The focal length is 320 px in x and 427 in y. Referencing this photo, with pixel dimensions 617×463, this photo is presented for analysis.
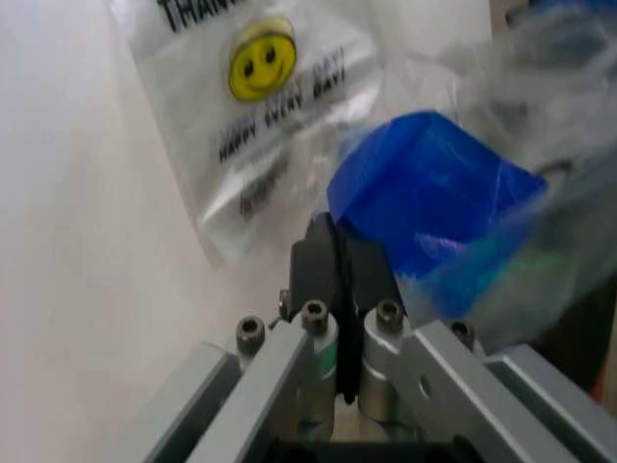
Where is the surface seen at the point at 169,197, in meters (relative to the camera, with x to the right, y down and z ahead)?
(-0.206, -0.038, 0.469)

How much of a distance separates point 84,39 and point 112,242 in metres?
0.199

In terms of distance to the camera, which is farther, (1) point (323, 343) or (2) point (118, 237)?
(2) point (118, 237)

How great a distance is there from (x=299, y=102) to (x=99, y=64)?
26.6cm

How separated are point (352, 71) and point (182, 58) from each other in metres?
0.237

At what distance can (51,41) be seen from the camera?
0.377 m

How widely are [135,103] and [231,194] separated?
6.18 inches

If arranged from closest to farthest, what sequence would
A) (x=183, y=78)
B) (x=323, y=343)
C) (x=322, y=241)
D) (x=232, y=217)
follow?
(x=323, y=343), (x=322, y=241), (x=183, y=78), (x=232, y=217)

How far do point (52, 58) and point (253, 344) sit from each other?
45.5 centimetres

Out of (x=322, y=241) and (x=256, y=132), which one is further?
(x=256, y=132)

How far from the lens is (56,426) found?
1.525 ft

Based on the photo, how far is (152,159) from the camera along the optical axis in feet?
1.475

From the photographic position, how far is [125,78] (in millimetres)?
416

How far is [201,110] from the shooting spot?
0.411 metres

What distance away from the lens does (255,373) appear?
0.231 feet

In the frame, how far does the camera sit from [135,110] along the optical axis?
0.429m

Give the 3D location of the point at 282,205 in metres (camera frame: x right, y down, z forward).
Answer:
(-0.040, -0.031, 0.500)

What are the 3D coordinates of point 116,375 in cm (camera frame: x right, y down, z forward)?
(-29.7, 16.6, 48.7)

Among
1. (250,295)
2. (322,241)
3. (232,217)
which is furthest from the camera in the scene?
(250,295)

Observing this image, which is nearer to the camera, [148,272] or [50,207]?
[50,207]

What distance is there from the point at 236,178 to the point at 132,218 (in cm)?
15.6

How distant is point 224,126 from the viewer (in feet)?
1.444

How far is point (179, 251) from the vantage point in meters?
0.492
